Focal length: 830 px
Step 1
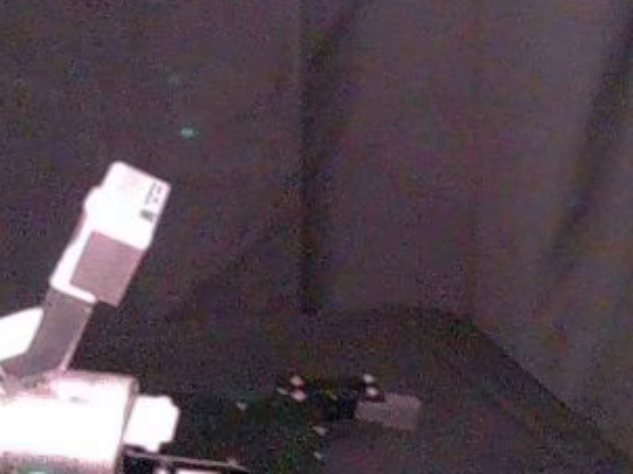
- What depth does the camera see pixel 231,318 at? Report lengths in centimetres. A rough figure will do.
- Roughly 88 centimeters from the viewpoint.
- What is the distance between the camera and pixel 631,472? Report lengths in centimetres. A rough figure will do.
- I'd say 61 centimeters.
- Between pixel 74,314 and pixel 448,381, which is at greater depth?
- The farther one is pixel 448,381.
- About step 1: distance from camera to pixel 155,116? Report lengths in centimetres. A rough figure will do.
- 79 centimeters or so.
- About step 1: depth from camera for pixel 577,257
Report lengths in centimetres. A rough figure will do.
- The depth is 88 centimeters.
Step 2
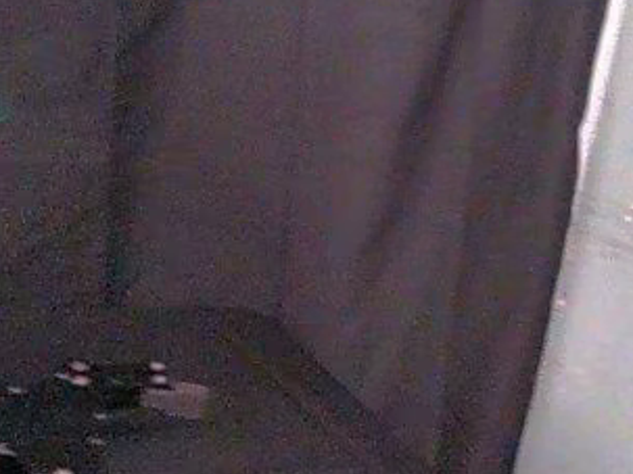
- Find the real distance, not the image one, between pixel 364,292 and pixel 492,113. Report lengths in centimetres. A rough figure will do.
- Around 24 centimeters.
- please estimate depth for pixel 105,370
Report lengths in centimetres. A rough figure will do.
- I'd say 44 centimeters.
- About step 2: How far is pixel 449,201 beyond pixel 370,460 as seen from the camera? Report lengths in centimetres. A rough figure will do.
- 24 centimeters farther.
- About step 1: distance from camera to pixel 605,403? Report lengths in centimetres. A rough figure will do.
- I'd say 91 centimeters.
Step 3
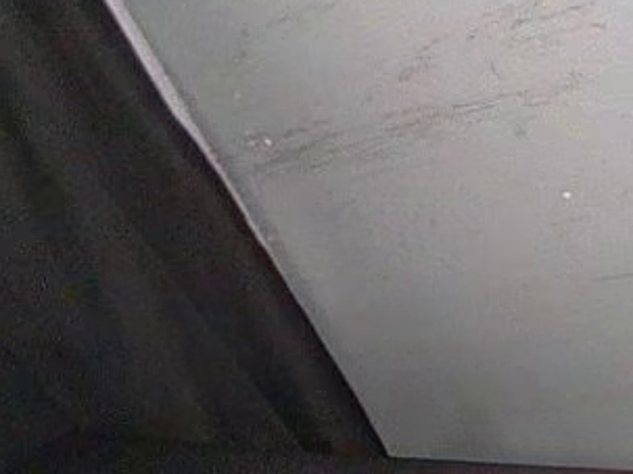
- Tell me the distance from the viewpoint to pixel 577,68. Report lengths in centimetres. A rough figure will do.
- It's roughly 65 centimeters from the lens.
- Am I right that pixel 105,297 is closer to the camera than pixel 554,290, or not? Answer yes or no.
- No.
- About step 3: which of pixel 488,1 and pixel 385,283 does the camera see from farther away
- It would be pixel 385,283.
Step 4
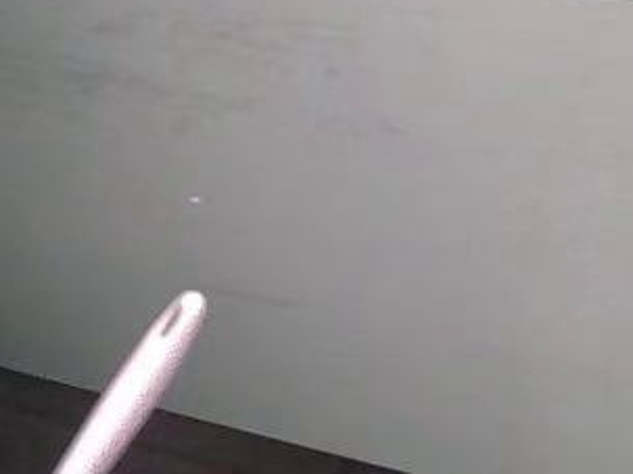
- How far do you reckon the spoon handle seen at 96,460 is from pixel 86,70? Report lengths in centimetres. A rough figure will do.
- Just about 63 centimeters.
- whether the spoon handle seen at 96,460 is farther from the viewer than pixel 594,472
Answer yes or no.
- No.
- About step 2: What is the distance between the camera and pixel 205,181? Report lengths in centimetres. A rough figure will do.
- I'd estimate 85 centimeters.
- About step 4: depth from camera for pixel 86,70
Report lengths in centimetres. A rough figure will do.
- About 81 centimeters from the camera.
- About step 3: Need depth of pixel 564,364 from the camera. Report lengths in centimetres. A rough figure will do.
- 83 centimeters or so.
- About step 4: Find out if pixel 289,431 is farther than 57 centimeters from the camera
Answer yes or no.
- Yes.
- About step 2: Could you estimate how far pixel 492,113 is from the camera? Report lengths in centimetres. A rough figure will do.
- It's about 86 centimeters away.
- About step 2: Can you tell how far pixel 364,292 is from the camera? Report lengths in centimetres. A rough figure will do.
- 92 centimeters, roughly.
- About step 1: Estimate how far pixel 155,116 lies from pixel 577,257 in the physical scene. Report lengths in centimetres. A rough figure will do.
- The distance is about 46 centimeters.
